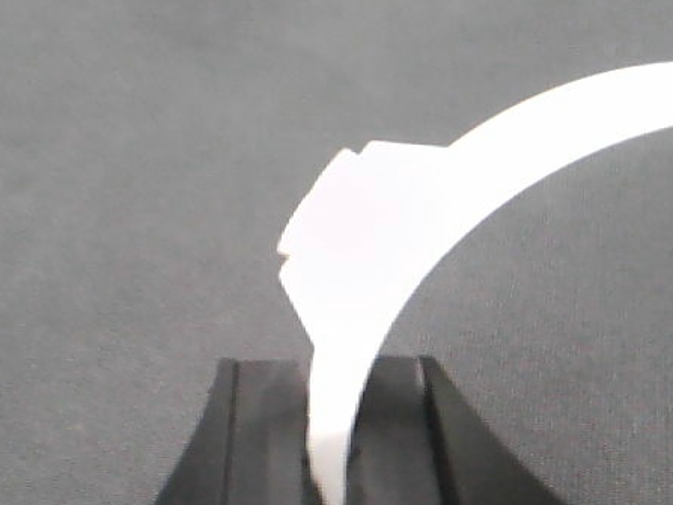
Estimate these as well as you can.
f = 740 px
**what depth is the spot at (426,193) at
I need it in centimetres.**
Roughly 11 cm from the viewpoint.

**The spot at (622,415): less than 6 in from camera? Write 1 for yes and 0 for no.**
0

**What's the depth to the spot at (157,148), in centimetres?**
52 cm from the camera.

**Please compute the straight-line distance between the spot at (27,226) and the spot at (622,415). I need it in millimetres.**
371 mm or so.

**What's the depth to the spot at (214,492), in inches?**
About 3 in from the camera.

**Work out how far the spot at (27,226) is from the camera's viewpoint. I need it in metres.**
Around 0.48 m.

